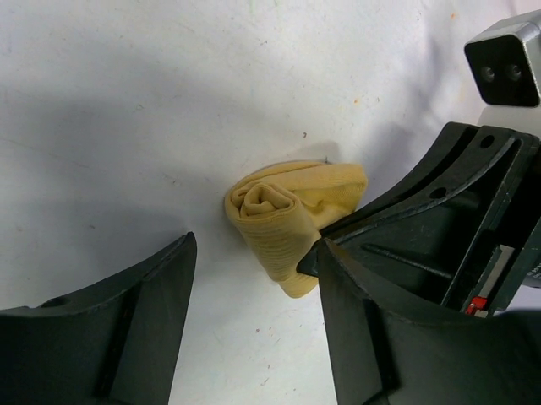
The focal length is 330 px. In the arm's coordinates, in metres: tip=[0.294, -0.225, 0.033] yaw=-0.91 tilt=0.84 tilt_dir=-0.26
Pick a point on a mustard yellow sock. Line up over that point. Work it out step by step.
Mustard yellow sock: at (281, 206)
Where the gripper would land: (245, 237)
Error right in the picture ≈ 0.015 m
Error up in the picture ≈ 0.013 m
Picture right, in the arm's axes = (cos(yaw), sin(yaw)) = (cos(-0.91), sin(-0.91)) = (0.614, -0.790)
Picture up, in the arm's axes = (-sin(yaw), cos(yaw)) = (0.790, 0.614)
Move = error right * picture right + error up * picture up = 0.015 * (0.614, -0.790) + 0.013 * (0.790, 0.614) = (0.019, -0.004) m
Target = tip + move = (0.294, -0.225) + (0.019, -0.004) = (0.313, -0.229) m
Distance to move = sqrt(0.019^2 + (-0.004)^2) = 0.019 m
Already lined up (within 0.02 m)? 0.019 < 0.02, so yes
